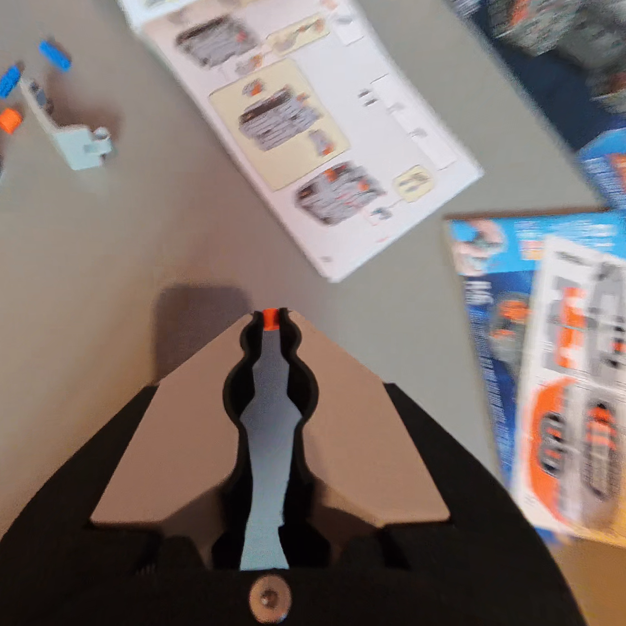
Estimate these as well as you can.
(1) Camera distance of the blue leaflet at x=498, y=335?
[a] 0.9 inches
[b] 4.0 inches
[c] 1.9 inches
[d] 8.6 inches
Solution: [d]
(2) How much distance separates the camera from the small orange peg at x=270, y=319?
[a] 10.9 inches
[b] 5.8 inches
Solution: [b]
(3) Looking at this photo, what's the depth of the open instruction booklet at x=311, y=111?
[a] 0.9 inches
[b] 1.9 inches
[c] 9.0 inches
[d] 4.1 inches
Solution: [c]
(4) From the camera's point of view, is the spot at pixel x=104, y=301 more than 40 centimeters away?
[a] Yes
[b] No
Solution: [b]
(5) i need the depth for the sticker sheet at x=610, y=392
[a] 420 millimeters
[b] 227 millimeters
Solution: [b]
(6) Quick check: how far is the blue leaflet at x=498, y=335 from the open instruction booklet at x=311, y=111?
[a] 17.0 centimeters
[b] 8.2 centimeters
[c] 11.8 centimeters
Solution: [a]
